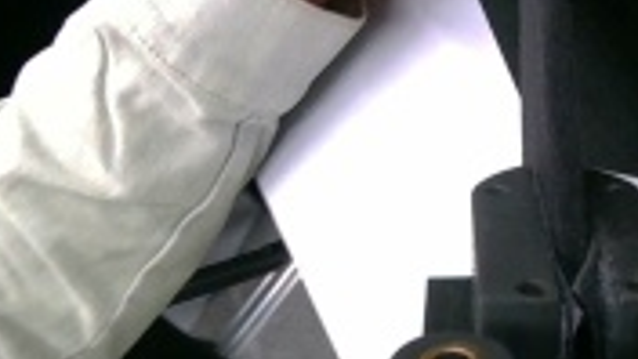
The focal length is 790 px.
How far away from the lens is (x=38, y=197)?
0.40 m

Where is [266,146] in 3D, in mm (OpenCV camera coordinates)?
(-24, -16, 401)

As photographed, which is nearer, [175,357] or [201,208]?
[201,208]

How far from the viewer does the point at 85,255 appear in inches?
16.27

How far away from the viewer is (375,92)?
0.35m

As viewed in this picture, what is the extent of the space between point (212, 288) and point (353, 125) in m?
1.44

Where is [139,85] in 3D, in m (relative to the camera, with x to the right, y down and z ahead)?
(-0.074, -0.040, 0.359)

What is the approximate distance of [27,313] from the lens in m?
0.43

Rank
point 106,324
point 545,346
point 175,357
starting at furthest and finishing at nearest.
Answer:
1. point 175,357
2. point 106,324
3. point 545,346

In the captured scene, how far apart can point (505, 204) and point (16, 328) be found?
0.38 m

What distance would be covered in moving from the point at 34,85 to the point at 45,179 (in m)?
0.04

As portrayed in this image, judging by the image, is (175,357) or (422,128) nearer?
(422,128)

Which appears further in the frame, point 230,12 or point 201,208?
point 201,208

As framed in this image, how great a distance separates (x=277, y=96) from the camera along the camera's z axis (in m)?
0.36

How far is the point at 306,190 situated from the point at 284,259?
54.47 inches

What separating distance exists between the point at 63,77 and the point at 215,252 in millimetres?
1569

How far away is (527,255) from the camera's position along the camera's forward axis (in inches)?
3.29

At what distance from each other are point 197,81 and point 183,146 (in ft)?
0.13

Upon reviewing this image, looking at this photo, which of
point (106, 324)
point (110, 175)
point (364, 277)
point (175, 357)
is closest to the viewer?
point (364, 277)

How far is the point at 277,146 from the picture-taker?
404 mm

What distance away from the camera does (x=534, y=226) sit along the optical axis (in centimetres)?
9.0

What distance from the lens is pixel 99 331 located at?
435mm

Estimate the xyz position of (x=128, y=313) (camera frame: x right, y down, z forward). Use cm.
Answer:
(-9.4, 6.9, 43.2)
